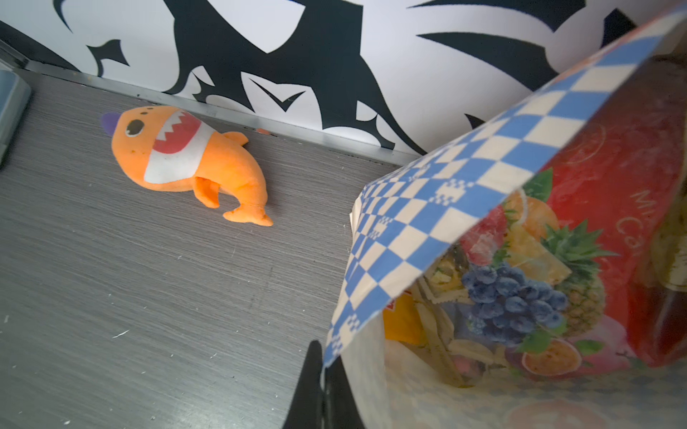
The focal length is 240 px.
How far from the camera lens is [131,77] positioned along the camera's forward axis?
1.466 feet

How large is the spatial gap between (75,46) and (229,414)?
0.61 metres

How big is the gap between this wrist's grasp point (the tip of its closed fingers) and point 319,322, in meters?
0.24

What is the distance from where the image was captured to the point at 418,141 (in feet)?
1.12

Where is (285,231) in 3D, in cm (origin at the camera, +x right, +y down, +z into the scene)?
(-6.8, 2.1, 35.5)

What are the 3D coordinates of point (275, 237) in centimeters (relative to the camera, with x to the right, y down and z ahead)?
(-8.2, 2.9, 35.4)

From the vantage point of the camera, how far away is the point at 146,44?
0.35 m

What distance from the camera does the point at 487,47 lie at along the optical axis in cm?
20.7

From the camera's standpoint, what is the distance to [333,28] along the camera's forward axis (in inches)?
9.35

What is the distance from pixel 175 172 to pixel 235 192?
71mm

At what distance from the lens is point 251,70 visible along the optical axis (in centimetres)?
32.9

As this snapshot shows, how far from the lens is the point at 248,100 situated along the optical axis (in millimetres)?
392

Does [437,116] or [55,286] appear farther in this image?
[55,286]

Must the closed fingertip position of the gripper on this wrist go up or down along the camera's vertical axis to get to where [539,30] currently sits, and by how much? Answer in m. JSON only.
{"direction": "up", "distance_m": 0.184}

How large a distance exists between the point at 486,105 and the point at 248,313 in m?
0.37

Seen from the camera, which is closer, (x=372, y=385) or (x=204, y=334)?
(x=372, y=385)

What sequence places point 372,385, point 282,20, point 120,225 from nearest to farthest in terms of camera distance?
point 372,385 < point 282,20 < point 120,225

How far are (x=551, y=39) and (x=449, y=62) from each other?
74mm

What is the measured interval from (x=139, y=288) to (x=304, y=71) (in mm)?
372

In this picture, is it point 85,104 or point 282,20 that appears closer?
point 282,20

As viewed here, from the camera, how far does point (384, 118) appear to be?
1.067 feet

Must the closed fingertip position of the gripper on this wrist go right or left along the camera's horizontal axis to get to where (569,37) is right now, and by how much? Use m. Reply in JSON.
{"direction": "right", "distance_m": 0.181}

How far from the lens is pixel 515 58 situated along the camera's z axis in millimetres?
207

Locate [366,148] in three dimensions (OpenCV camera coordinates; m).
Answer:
(0.057, -0.101, 0.386)

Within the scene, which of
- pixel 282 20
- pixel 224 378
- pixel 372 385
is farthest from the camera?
pixel 224 378

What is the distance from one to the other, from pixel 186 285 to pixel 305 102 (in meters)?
0.30

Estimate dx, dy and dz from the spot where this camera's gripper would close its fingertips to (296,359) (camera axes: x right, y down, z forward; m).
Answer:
(-0.045, 0.123, 0.216)
